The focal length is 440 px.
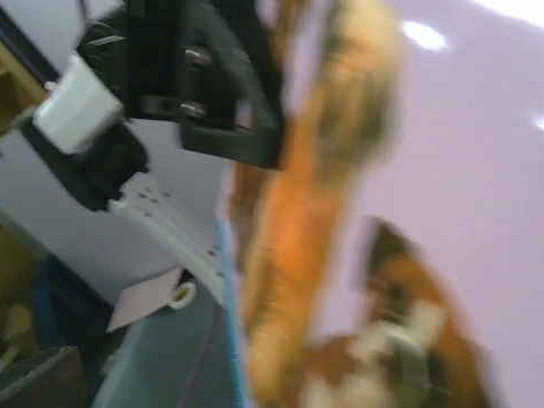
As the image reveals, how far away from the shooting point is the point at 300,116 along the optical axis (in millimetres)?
113

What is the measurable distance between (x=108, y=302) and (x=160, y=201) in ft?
2.330

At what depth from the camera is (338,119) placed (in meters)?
0.089

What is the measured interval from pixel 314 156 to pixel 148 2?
4.28 inches

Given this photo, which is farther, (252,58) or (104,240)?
(104,240)

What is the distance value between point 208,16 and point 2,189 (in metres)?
0.986

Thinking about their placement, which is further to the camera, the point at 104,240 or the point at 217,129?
the point at 104,240

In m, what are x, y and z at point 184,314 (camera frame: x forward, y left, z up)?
(0.874, 0.173, -0.220)

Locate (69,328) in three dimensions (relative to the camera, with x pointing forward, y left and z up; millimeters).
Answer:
(976, 450, -277)

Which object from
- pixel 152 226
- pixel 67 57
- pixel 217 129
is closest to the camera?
pixel 217 129

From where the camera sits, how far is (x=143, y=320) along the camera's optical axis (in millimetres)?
952

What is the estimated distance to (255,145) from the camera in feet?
0.430

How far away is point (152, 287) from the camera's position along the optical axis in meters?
1.035

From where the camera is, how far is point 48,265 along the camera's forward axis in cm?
104.0

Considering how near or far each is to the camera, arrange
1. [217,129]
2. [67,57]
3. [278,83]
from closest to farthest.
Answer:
[278,83] → [217,129] → [67,57]

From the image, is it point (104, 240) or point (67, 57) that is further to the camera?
point (104, 240)

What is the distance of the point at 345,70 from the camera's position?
0.087 m

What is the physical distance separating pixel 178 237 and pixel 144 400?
15.01 inches

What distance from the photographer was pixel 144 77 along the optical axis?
0.194 metres

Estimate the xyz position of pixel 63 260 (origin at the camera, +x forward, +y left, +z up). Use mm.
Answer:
(1067, 503, -137)

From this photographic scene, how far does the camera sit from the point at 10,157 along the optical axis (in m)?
0.905

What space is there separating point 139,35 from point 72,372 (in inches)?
5.65

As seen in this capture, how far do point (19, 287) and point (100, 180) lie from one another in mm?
3143
